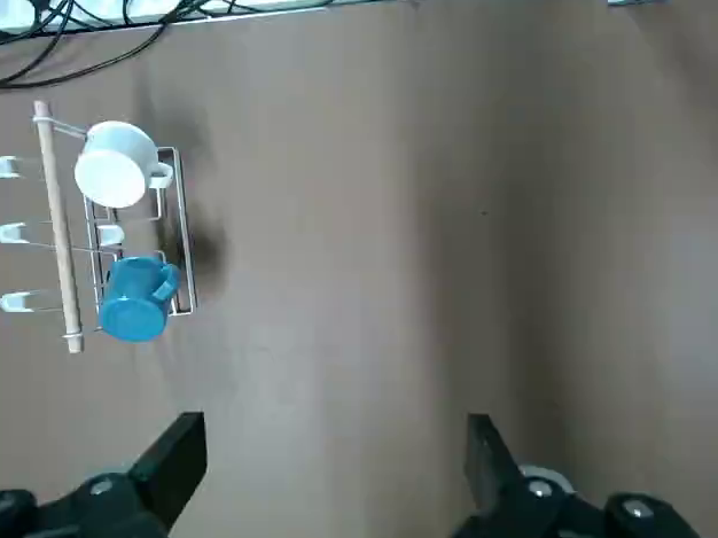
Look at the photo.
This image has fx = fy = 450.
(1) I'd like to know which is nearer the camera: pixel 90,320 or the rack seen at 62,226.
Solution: Should be the rack seen at 62,226.
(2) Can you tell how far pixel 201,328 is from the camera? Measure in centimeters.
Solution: Close to 63.0 cm.
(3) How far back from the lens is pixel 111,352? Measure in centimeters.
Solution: 63.1 cm or so.
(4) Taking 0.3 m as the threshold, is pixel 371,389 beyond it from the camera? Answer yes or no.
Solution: yes
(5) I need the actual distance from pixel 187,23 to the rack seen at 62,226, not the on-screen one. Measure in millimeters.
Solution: I'd say 336 mm.
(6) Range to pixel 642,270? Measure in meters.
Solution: It's about 0.624 m away.
